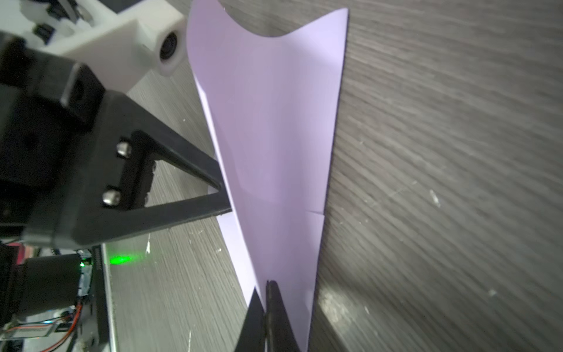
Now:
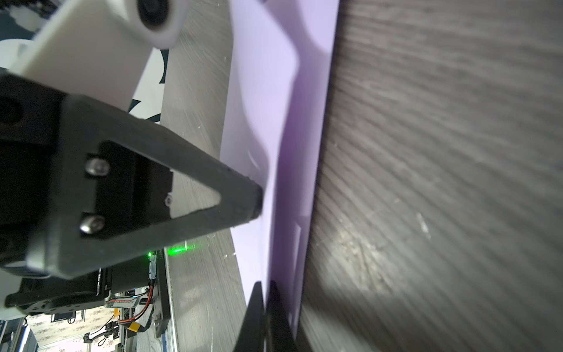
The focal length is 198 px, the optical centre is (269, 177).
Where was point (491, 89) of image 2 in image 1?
[476, 113]
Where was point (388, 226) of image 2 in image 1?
[407, 201]
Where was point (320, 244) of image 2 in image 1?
[344, 222]
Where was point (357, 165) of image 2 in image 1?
[381, 158]
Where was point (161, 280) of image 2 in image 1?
[98, 296]
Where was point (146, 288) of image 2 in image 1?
[68, 309]
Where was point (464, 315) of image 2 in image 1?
[464, 254]
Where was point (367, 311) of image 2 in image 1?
[390, 269]
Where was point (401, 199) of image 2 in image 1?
[418, 181]
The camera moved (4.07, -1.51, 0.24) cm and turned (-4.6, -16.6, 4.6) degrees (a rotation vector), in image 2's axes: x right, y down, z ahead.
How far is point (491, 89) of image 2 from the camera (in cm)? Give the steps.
In image 1: (476, 113)
Lens distortion: small
With the camera's turn undone = (476, 113) rotated by (4.6, 16.6, -4.6) degrees = (661, 26)
Shift in x = 661 - 491 = 170 px
Pixels from centre = 661 - 269 = 392 px
Depth = (focal length * move right - pixels from centre * move ahead) / shift = (198 * 4.07 - 392 * 0.24) / 170 = (805.86 - 94.08) / 170 = 711.78 / 170 = 4.2 cm
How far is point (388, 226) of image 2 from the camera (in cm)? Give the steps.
In image 1: (407, 201)
Lens distortion: small
With the camera's turn undone = (407, 201) rotated by (4.6, 16.6, -4.6) degrees = (518, 173)
Shift in x = 518 - 388 = 130 px
Pixels from centre = 518 - 269 = 249 px
Depth = (focal length * move right - pixels from centre * move ahead) / shift = (198 * 4.07 - 249 * 0.24) / 130 = (805.86 - 59.76) / 130 = 746.1 / 130 = 5.7 cm
